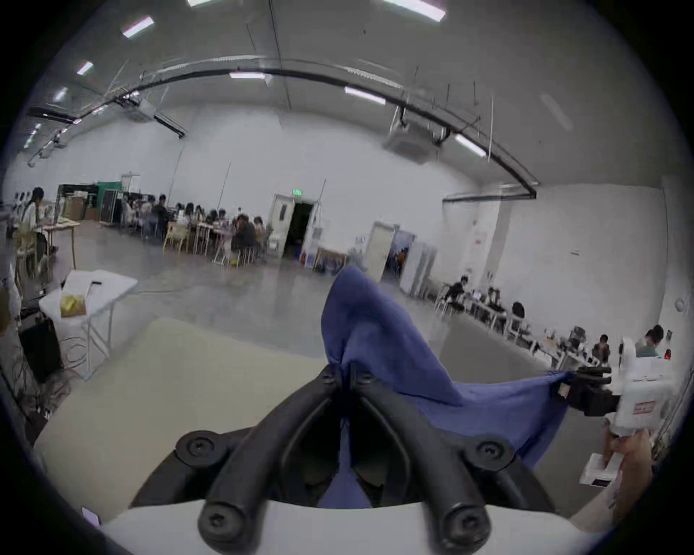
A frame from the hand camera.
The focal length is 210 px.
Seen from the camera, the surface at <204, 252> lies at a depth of 453.7 cm.
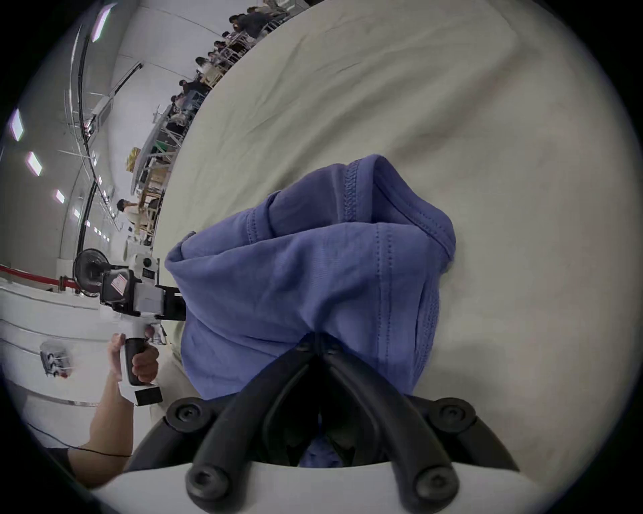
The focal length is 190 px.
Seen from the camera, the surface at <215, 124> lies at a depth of 35.9 cm.
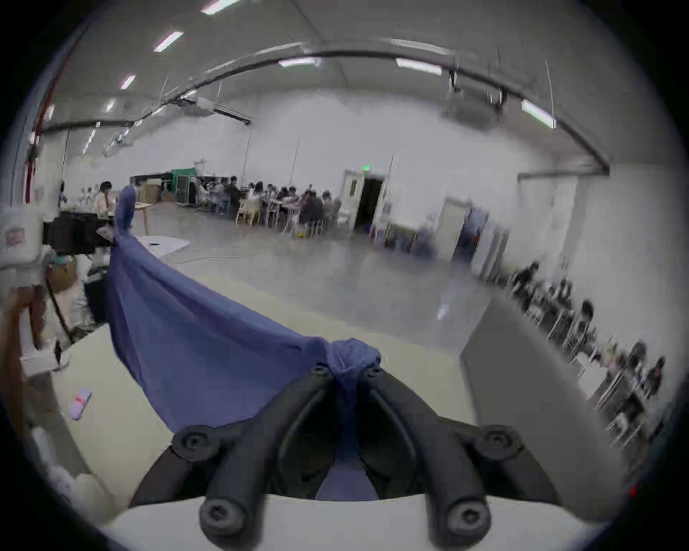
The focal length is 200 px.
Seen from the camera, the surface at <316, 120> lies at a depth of 607.6 cm.
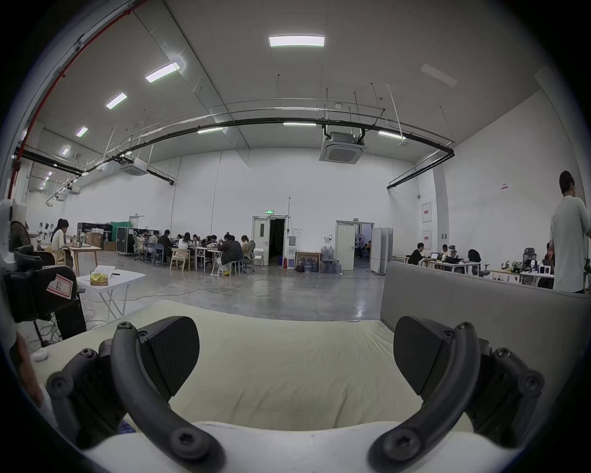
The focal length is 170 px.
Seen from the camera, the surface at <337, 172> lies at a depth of 743.5 cm.
